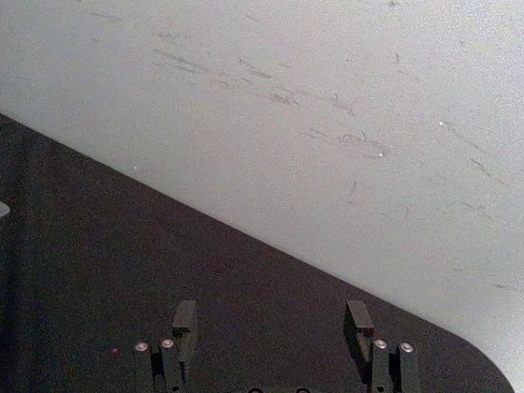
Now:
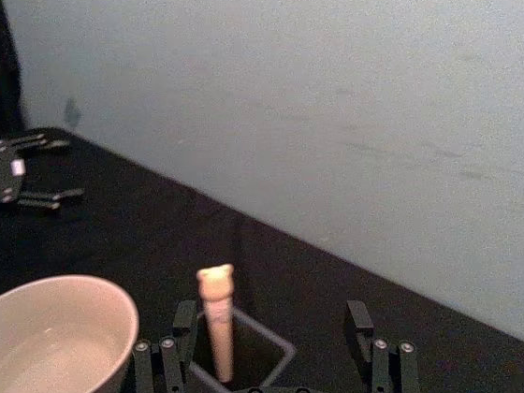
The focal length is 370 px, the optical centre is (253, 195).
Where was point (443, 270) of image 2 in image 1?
[248, 200]
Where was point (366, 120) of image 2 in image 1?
[182, 26]
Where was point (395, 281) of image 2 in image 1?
[202, 213]
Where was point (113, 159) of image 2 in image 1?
out of view
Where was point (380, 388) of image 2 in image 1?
on the gripper
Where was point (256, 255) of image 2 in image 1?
[39, 174]
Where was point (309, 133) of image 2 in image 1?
[119, 36]
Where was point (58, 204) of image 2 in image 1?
out of view
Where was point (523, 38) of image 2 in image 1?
out of view
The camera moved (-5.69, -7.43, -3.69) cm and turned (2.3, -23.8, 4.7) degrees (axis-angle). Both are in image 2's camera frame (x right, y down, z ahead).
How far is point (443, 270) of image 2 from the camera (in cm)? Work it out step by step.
Match in image 1: (248, 200)
Lens distortion: small
With the camera's turn undone = (248, 200) rotated by (-2.3, 23.8, -4.7) degrees = (411, 210)
Shift in y = 210 - 270 = -60 px
Pixels from centre = 210 - 195 = 15 px
Depth = (focal length · move down - pixels from centre · move ahead) / shift = (370 · (-7.43) - 15 · (-3.69)) / (-60) = (-2749.1 - (-55.35)) / (-60) = -2693.75 / (-60) = 44.9 cm
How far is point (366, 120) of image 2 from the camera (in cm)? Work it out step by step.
Match in image 1: (182, 26)
Lens distortion: small
With the camera's turn undone = (182, 26) rotated by (-2.3, 23.8, -4.7) degrees = (325, 44)
Shift in y = 44 - 120 = -76 px
Pixels from centre = 44 - 195 = -151 px
Depth = (focal length · move down - pixels from centre · move ahead) / shift = (370 · (-7.43) - (-151) · (-3.69)) / (-76) = (-2749.1 - 557.19) / (-76) = -3306.29 / (-76) = 43.5 cm
